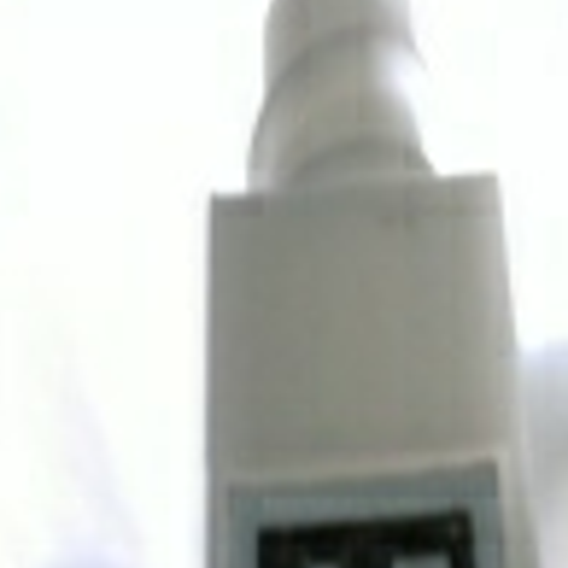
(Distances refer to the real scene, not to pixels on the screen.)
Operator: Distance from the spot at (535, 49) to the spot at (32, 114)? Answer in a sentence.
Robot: The straight-line distance between the spot at (32, 114) and the spot at (535, 49) is 4.0 in.
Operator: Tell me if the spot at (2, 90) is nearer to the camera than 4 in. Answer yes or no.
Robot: No
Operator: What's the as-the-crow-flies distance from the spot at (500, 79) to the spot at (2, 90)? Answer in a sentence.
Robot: Going straight from the spot at (500, 79) to the spot at (2, 90) covers 3.9 in.
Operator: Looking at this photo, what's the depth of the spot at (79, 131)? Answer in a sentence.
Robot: The depth of the spot at (79, 131) is 7.5 in.
